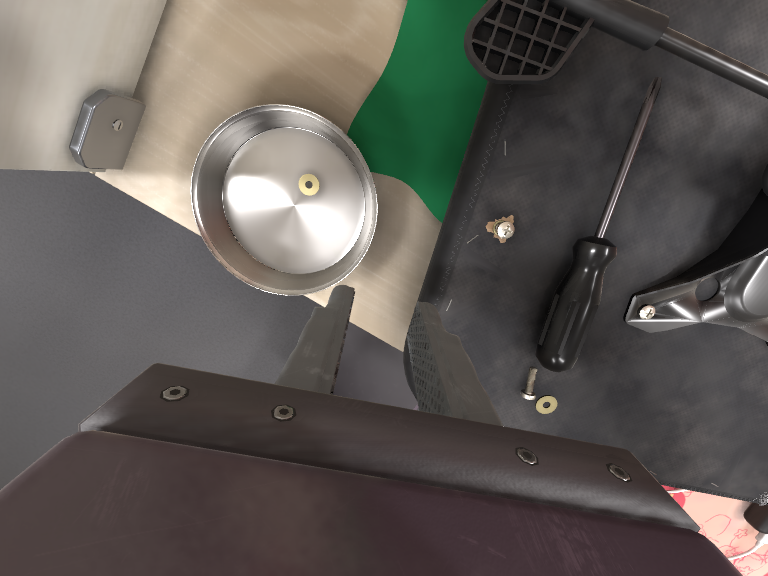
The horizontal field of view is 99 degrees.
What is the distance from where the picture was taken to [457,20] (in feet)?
0.853

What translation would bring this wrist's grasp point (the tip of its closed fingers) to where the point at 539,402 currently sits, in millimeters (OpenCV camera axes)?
(133, 82, 94)

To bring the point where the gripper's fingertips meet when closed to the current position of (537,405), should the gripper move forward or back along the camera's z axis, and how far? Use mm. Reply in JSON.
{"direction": "forward", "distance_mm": 95}

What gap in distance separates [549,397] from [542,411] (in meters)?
0.015

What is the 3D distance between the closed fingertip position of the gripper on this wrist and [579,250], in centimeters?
14.4

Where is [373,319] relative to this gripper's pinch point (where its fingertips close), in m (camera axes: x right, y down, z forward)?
(-0.010, 0.018, 0.158)

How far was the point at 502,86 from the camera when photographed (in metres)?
0.212

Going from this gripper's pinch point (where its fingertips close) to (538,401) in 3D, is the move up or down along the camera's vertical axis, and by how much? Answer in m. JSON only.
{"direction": "down", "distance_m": 0.081}

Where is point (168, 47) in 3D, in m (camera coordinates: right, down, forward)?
(-0.175, -0.195, 0.269)

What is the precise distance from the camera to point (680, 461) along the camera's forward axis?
0.301 m

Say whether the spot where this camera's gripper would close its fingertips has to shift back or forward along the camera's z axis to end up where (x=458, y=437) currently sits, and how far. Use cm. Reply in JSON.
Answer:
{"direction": "back", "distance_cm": 11.6}

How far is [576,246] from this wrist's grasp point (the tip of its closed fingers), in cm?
14.5

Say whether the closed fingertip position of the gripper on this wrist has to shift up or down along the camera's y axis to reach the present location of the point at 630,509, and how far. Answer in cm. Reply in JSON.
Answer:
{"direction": "down", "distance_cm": 2.7}

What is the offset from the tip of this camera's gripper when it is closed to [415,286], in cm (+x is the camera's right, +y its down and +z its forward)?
(3.3, -1.6, 14.7)

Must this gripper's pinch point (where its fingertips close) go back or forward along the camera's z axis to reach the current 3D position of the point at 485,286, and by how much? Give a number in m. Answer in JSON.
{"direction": "forward", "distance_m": 0.064}

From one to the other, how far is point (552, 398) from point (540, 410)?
0.015m

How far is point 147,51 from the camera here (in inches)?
10.36

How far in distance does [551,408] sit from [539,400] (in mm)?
14

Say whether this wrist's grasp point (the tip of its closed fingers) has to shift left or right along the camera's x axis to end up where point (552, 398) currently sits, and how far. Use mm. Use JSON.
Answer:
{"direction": "right", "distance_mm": 143}

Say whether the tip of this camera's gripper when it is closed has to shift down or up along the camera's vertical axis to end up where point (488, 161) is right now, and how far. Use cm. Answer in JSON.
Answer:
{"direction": "up", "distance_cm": 10.0}
